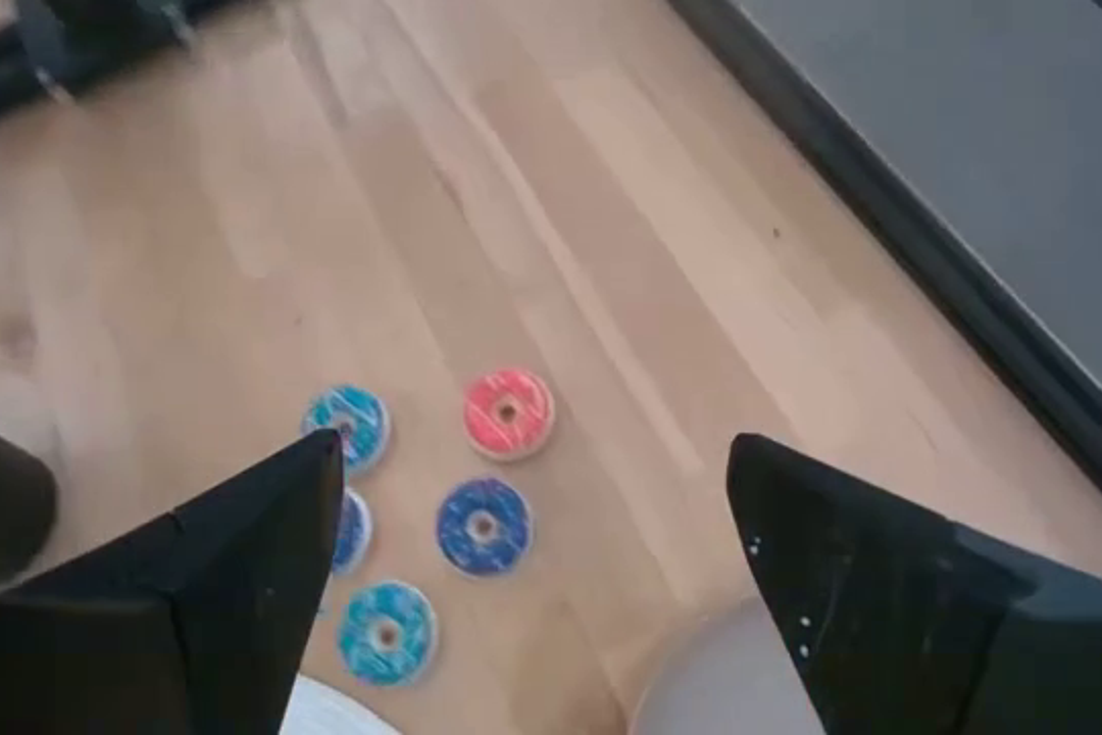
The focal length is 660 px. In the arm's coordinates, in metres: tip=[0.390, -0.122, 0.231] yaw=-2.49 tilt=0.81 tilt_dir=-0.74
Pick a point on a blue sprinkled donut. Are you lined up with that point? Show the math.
Blue sprinkled donut: pixel (486, 521)
Going straight down, the gripper lands at: (587, 604)
Gap right in the picture ≈ -0.047 m
Gap up in the picture ≈ 0.039 m
Picture right, in the arm's axes = (cos(yaw), sin(yaw)) = (cos(-2.49), sin(-2.49)) = (-0.795, -0.606)
Picture up, in the arm's axes = (-sin(yaw), cos(yaw)) = (0.606, -0.795)
Move = gap right × picture right + gap up × picture up = -0.047 × (-0.795, -0.606) + 0.039 × (0.606, -0.795) = (0.061, -0.003) m
New position = tip + move = (0.390, -0.122) + (0.061, -0.003) = (0.451, -0.125) m
Distance to move = √(0.061² + (-0.003)²) = 0.061 m
Lined up (within 0.02 m)? 0.061 ≥ 0.02, so no
